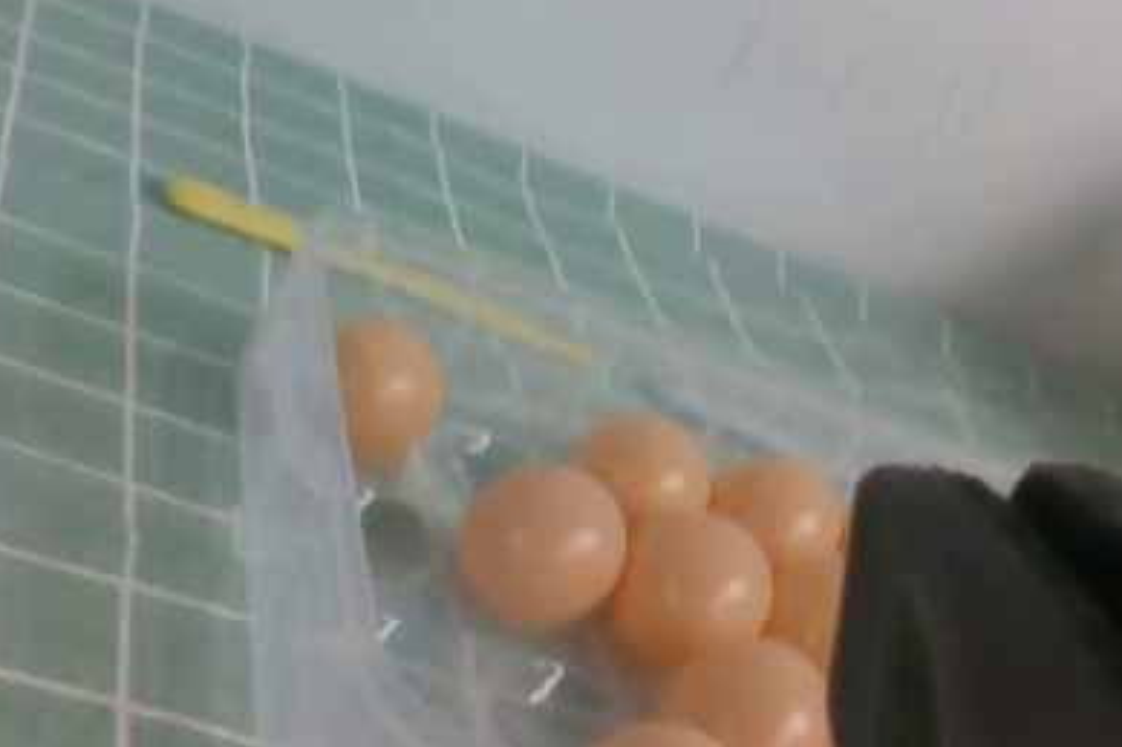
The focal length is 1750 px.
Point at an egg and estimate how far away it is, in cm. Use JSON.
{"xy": [546, 535], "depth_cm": 47.9}
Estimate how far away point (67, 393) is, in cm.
53.4
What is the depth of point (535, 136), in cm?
88.1
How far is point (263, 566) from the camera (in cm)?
47.5
